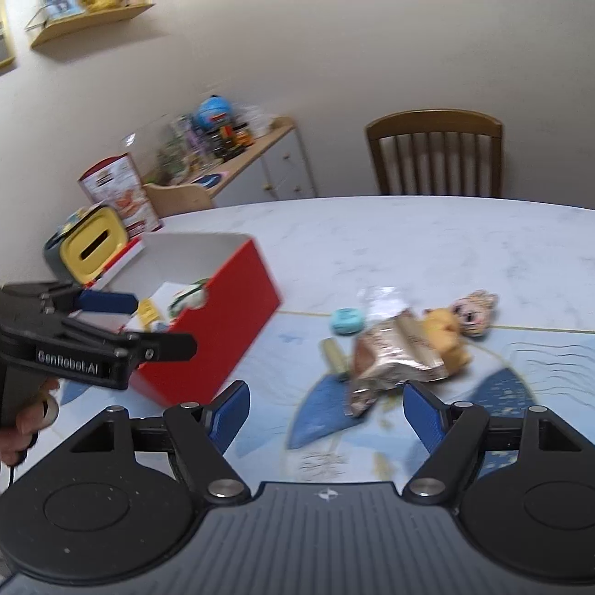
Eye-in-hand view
Query: If every pixel's x is replaced by image width minus x, does the yellow plush toy then sit to the right or left of the olive cylinder at x=334, y=357?
Result: left
Query: Moving a pointer leftward across the image, is the olive cylinder at x=334, y=357 reached after the yellow plush toy?
Result: yes
Query: To slide the crumpled silver foil pouch away from the centre of the photo, which side of it should I push, right or left?
Result: left
